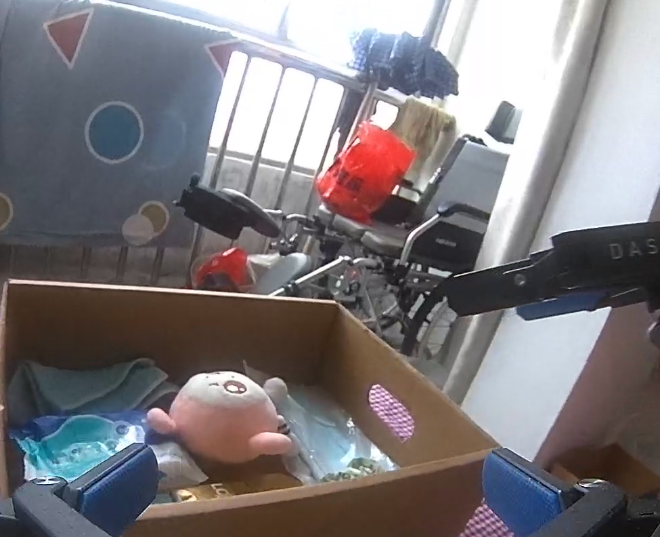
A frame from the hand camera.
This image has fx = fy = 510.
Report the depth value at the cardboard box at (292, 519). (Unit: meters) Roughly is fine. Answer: 0.3 meters
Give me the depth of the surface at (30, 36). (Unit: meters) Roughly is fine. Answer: 1.3 meters
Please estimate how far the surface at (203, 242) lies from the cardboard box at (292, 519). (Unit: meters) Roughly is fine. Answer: 1.8 meters
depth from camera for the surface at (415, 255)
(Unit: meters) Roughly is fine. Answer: 1.4 meters
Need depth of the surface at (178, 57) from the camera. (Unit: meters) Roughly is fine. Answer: 1.6 meters
